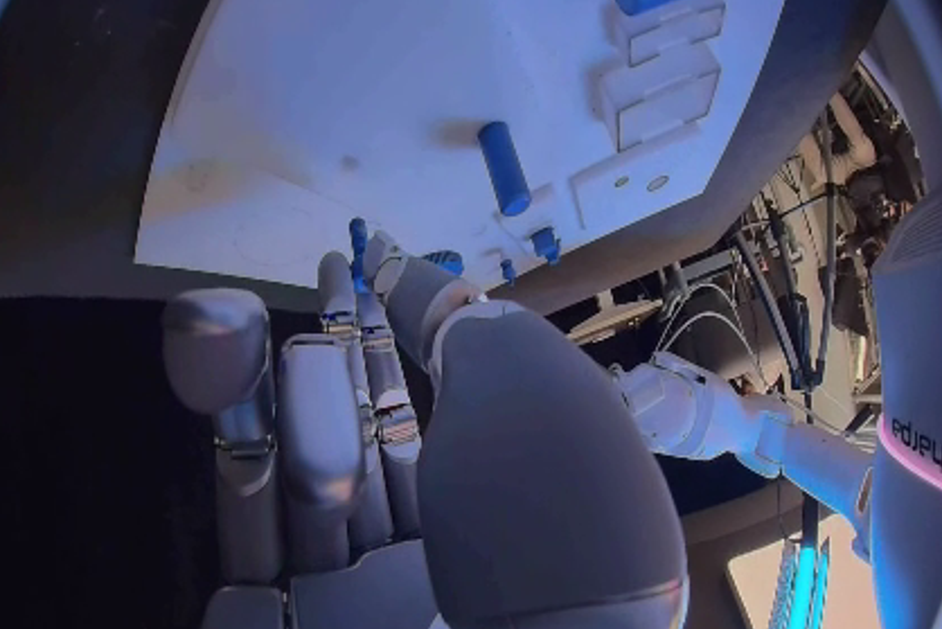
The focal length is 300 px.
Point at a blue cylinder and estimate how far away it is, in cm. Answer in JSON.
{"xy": [508, 179], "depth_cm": 12.9}
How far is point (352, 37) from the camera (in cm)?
8.3
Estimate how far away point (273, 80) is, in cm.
8.5
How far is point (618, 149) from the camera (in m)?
0.153
